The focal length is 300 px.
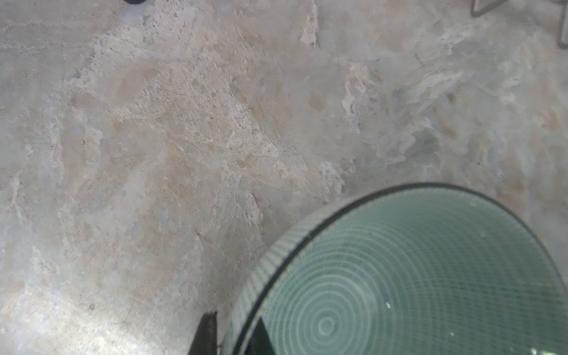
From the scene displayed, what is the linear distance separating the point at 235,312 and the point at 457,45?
17.0 cm

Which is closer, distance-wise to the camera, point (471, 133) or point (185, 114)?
point (185, 114)

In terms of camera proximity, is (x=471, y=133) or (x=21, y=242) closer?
(x=21, y=242)

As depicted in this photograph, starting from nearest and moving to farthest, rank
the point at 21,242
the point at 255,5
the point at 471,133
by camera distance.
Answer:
the point at 21,242 < the point at 255,5 < the point at 471,133

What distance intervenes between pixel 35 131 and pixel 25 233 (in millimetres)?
44

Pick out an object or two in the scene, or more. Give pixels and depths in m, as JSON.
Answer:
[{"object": "teal bowl", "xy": [404, 308], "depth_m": 0.133}, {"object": "table", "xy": [37, 125], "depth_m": 0.121}]

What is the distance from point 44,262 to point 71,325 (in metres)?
0.03

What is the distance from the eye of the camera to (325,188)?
151mm

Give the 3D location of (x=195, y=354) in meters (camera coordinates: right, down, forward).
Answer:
(-0.021, 0.039, 0.070)

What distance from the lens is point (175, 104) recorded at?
5.37 inches

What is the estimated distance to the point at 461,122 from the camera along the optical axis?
0.17 meters

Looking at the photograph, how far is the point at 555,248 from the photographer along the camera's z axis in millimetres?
177

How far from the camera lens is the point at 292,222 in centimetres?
14.6

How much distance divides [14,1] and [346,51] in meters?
0.17

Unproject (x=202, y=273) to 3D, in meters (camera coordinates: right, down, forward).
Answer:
(-0.038, 0.041, 0.135)

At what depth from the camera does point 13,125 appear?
0.12 metres

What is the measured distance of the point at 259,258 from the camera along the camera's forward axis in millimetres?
142

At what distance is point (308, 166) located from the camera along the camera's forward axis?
15.0 cm
